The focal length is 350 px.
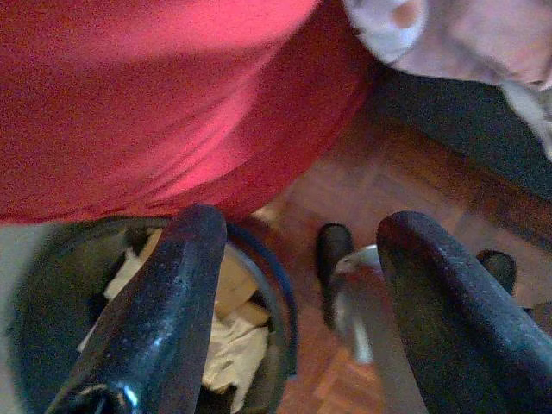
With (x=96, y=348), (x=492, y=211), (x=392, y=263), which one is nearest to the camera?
(x=96, y=348)

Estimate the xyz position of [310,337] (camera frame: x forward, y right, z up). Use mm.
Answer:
(638, 69, -239)

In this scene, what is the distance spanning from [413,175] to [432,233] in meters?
0.59

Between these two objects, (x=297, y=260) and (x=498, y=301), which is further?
(x=297, y=260)

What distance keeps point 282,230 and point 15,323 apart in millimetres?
400

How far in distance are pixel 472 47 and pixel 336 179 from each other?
385 mm

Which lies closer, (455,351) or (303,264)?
(455,351)

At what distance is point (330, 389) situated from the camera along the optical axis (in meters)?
0.64

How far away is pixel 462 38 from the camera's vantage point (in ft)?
0.83

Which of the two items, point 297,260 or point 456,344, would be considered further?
point 297,260

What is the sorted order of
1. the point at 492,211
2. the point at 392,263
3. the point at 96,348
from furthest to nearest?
1. the point at 492,211
2. the point at 392,263
3. the point at 96,348

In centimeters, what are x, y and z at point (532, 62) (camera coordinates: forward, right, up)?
(24.2, 18.5, 10.3)

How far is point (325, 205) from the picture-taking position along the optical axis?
24.92 inches

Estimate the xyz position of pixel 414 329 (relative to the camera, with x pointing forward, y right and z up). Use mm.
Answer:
(81, 33, -29)

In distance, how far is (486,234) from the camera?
630 millimetres

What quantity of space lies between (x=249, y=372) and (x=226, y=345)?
49 mm

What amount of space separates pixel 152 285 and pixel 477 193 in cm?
69.3

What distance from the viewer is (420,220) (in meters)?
0.09

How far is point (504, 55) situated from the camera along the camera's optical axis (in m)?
0.25

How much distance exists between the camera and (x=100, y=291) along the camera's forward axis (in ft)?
1.53

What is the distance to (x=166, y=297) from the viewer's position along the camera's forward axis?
0.202ft

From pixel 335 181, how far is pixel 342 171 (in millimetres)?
24

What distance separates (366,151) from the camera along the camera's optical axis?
0.63 m
